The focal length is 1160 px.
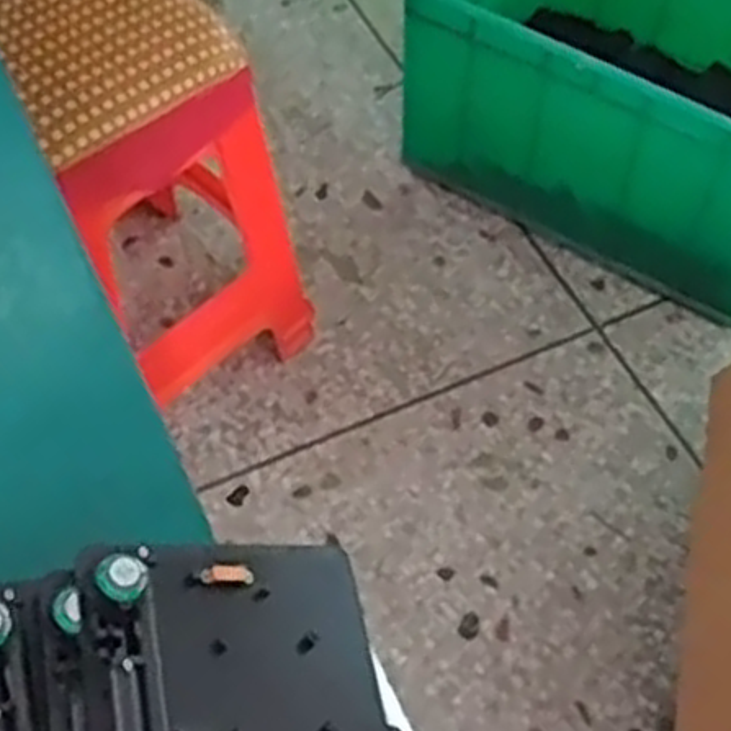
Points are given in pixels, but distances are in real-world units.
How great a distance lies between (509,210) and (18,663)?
1422 mm

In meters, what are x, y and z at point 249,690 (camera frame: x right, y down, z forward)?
(-0.050, 0.140, 0.504)

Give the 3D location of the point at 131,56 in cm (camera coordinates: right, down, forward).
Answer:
(-25.4, -33.7, 125.0)

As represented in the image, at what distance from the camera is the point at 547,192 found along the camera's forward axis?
174.5cm

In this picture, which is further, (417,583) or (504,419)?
(504,419)

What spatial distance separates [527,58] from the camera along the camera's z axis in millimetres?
1559

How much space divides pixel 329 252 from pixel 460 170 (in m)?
0.25

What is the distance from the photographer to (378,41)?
2.08 metres

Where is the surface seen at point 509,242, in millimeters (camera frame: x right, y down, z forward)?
(225, -192, 1794)

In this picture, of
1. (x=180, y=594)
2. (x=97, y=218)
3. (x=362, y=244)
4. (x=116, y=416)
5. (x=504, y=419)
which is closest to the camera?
(x=180, y=594)

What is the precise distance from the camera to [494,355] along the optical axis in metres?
1.66

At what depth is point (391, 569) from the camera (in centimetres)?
145.8

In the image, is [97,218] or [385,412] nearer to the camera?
[97,218]

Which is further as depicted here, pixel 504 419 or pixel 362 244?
pixel 362 244

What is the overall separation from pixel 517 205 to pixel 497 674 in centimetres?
74.8

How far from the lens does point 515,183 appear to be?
1.77m

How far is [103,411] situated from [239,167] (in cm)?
71.2

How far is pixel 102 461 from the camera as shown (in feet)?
2.09

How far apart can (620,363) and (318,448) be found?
17.88 inches

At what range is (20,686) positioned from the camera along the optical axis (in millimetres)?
490

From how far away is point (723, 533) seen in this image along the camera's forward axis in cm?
103.6

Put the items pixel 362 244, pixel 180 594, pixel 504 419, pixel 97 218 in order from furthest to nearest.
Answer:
pixel 362 244, pixel 504 419, pixel 97 218, pixel 180 594

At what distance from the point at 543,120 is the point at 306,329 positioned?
451 mm
